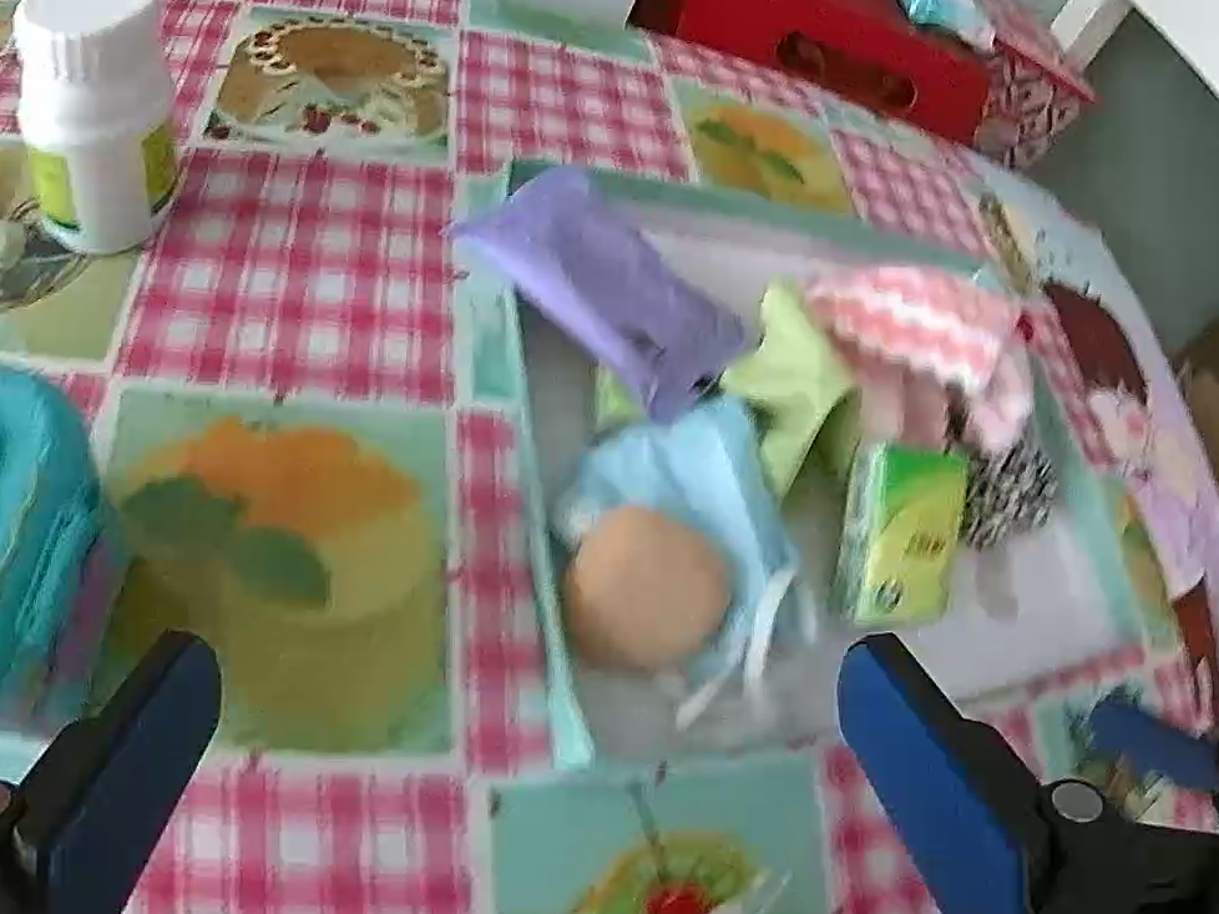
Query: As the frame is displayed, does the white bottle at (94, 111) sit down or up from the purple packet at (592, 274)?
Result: up
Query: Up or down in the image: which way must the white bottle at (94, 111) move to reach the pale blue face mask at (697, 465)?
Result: down
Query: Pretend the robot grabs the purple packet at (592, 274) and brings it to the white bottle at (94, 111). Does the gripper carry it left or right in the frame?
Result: left
